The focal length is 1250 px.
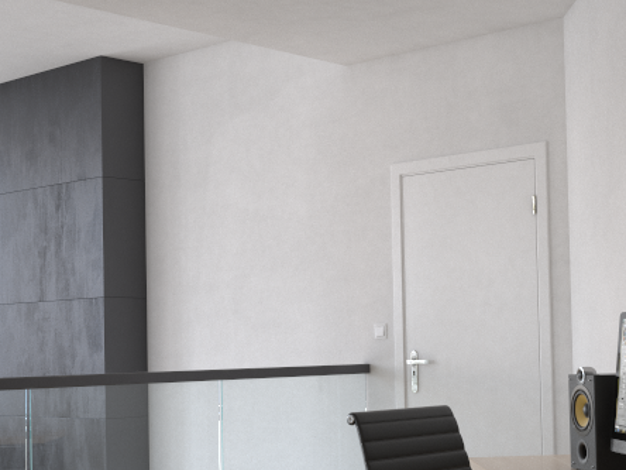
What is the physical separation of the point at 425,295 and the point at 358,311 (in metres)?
0.47

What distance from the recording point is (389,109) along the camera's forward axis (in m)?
6.55

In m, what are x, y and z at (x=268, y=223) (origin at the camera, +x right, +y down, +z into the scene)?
(-0.25, -0.06, 7.16)

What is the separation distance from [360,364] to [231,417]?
2.93ft

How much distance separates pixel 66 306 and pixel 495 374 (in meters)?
3.13

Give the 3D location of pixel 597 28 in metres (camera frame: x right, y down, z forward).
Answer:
(1.17, -0.85, 5.11)

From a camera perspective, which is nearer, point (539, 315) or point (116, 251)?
point (539, 315)

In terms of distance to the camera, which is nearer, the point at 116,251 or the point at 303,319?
the point at 303,319

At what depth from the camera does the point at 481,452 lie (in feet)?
19.7

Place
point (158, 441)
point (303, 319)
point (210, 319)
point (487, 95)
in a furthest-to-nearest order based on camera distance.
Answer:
point (210, 319) → point (303, 319) → point (487, 95) → point (158, 441)

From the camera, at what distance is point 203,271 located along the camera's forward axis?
7543 millimetres

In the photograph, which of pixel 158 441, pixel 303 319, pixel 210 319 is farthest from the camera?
pixel 210 319

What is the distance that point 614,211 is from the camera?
191 inches

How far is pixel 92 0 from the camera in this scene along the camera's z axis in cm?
553

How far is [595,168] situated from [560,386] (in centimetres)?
112

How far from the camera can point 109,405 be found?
213 inches

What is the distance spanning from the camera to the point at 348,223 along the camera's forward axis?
672 centimetres

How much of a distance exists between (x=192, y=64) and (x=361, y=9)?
7.39ft

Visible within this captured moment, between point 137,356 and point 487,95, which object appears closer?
point 487,95

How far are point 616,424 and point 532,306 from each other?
6.01 ft

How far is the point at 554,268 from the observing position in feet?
18.9

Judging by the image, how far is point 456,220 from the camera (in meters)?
6.19

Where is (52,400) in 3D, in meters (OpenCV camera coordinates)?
(-1.06, 0.68, 5.22)
